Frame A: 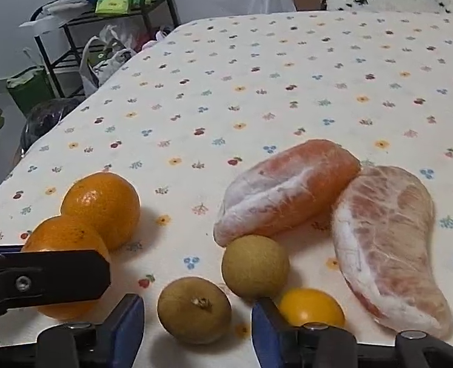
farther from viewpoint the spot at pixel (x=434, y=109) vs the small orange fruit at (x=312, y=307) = The spot at pixel (x=434, y=109)
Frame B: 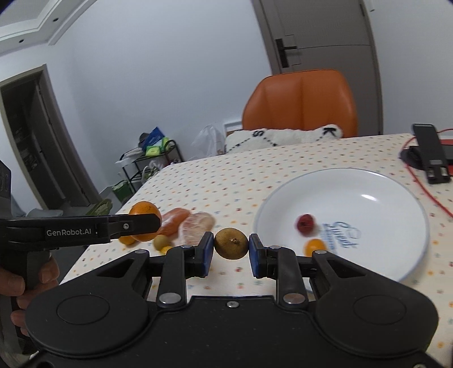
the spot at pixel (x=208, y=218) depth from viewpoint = 32.9 centimeters
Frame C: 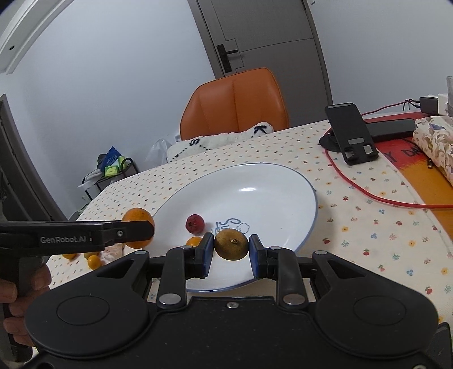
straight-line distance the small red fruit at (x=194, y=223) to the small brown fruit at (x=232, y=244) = 14.0 centimeters
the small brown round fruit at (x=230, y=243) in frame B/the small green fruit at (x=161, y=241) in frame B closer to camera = The small brown round fruit
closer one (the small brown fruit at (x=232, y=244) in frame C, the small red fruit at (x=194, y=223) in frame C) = The small brown fruit
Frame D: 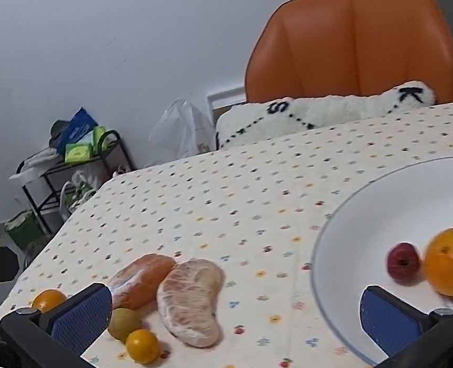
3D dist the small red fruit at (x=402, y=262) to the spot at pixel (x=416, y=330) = 15.6 centimeters
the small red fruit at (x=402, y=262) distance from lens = 23.0 centimeters
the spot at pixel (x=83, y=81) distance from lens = 188.8 centimeters
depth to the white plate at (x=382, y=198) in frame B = 23.4 centimeters
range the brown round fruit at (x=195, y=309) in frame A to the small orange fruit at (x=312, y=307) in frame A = 4.2 centimeters
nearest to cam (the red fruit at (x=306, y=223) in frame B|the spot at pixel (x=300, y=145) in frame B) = The red fruit at (x=306, y=223) in frame B
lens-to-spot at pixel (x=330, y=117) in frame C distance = 32.5 centimeters
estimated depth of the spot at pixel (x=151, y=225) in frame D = 43.3 centimeters
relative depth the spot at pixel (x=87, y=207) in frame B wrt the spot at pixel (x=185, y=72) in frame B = 89.3 centimeters
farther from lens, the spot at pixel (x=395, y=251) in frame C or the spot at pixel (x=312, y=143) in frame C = The spot at pixel (x=312, y=143) in frame C
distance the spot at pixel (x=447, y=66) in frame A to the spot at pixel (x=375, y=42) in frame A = 7.0 centimeters
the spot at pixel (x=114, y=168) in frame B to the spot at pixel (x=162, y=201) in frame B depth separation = 193.8 centimeters
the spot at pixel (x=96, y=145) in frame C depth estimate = 182.7 centimeters
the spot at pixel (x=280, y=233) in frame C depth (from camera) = 22.7 centimeters
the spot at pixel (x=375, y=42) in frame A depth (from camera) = 34.8 centimeters
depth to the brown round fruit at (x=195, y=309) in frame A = 15.9 centimeters
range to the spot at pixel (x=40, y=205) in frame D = 216.3 centimeters
